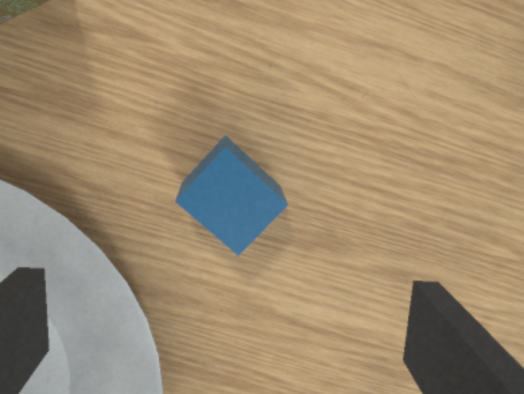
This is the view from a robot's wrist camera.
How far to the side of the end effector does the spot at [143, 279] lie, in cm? 4.7 cm left
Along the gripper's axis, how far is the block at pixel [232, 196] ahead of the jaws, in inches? roughly 3.6 in
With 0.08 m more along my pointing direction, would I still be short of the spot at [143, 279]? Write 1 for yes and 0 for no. 1
